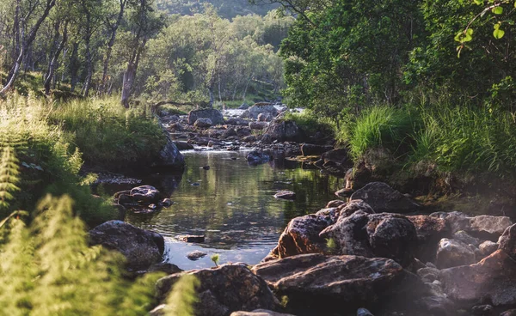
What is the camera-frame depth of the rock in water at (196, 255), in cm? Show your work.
Opposite edges: (188, 258), (206, 252)
Actual size across the line of sight ≈ 35.7 cm
Apparent size = √((206 - 188)² + (258 - 252)²) = 19 px
Focal length ≈ 470 px
Distance from the camera = focal length × actual size / apparent size = 470 × 35.7 / 19 = 883.1 cm
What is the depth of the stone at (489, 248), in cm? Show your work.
Opposite edges: (480, 253), (497, 242)
Actual size across the line of sight ≈ 33.2 cm
Apparent size = √((497 - 480)² + (253 - 242)²) = 20 px
Distance from the camera = focal length × actual size / apparent size = 470 × 33.2 / 20 = 780.2 cm
